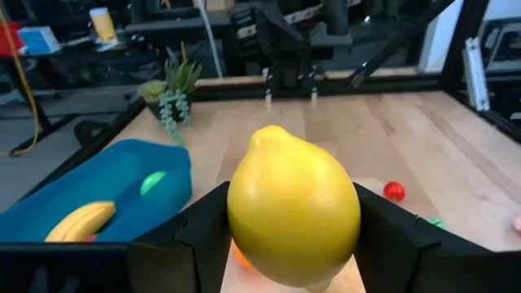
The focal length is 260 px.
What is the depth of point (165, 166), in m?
0.364
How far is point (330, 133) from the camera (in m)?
0.481
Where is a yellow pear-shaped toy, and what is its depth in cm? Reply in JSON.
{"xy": [294, 204], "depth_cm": 6.6}
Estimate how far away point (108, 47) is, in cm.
178.7
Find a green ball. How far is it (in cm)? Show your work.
Pixel: (156, 176)
Edges: (141, 189), (161, 171)
Apparent span = √((161 - 141)² + (189 - 171)²) = 27 px
True span ≈ 3.3 cm
Depth = focal length · true span / apparent span = 260 · 3.3 / 27 = 31.8 cm
